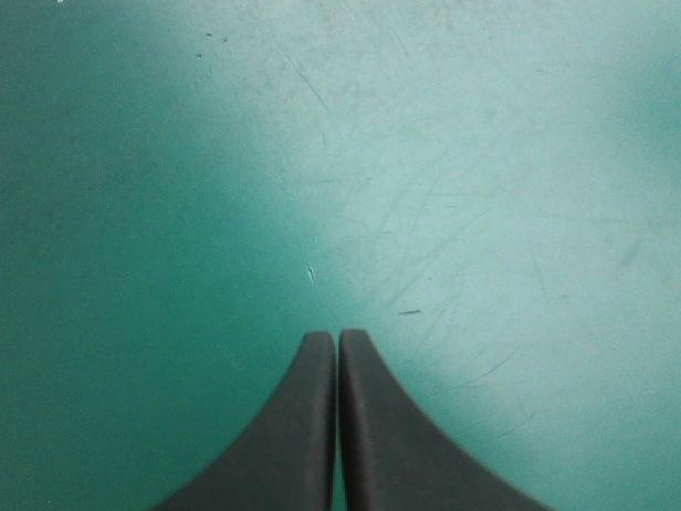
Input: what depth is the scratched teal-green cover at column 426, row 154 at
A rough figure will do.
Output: The scratched teal-green cover at column 426, row 154 is at a depth of 26 centimeters.
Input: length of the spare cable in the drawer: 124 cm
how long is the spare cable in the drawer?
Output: 124 cm
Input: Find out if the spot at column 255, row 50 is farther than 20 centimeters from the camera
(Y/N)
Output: Y.
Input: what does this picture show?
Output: a scuffed, scratched teal-green surface seen from above, with two dark gripper fingers poking in at the bottom.
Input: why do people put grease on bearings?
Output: it cuts down friction and wear so the parts turn smoothly and last longer.
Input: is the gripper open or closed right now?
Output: closed, or very nearly
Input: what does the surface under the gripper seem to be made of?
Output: maybe plastic or painted metal
